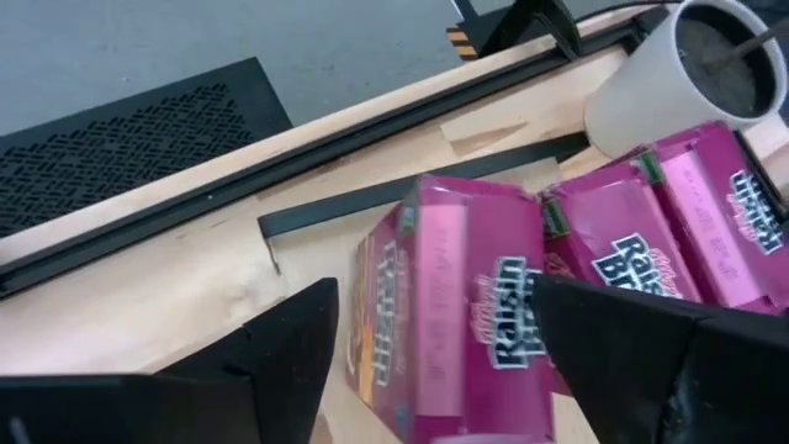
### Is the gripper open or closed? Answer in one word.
Open

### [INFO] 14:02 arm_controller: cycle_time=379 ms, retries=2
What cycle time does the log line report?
The log line reports a cycle time of 379 ms.

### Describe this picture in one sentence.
A gripper's black fingers reach around a purple Raisin Bran box on a light wooden surface, with more of the same boxes and a white pot to the right.

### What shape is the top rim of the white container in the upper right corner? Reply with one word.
Round

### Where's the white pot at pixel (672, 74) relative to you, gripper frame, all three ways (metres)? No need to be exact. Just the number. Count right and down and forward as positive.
0.25, -0.06, 0.30

